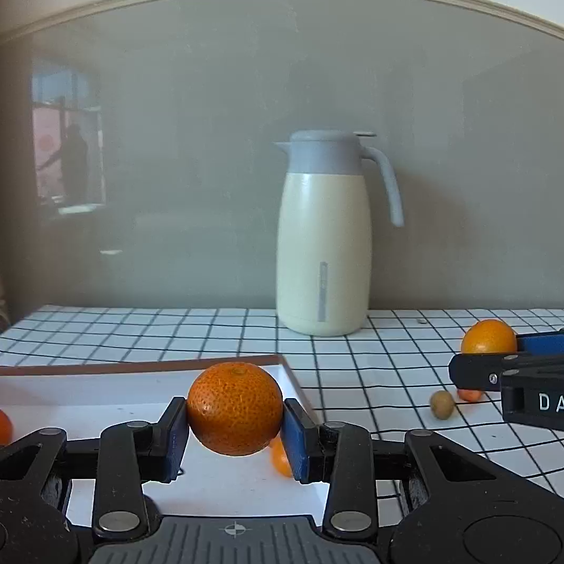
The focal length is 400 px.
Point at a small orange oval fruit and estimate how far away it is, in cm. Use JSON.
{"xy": [234, 404], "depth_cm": 13.2}
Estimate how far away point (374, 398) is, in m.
0.380
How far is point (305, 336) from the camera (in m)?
0.529
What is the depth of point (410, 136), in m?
0.539
